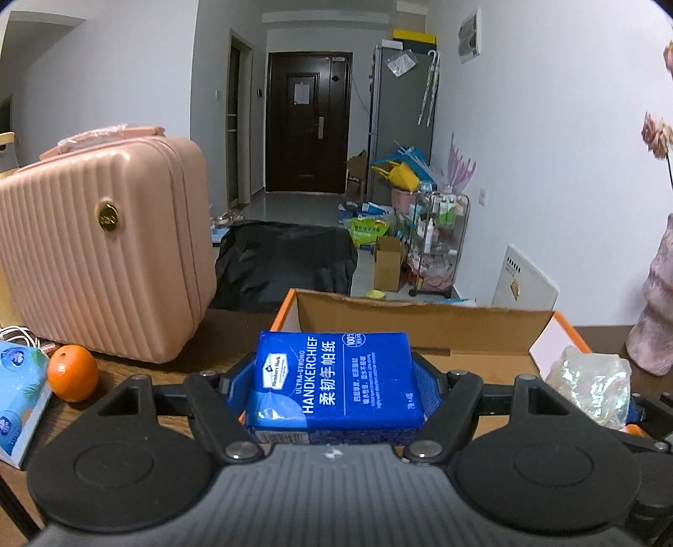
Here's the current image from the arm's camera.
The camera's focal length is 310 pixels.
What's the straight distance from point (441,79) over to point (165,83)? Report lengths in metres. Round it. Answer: Around 2.2m
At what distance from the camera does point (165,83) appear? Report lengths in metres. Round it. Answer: Around 1.9m
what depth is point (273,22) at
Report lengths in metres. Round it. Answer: Around 3.2m
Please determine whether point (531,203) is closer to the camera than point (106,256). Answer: Nope
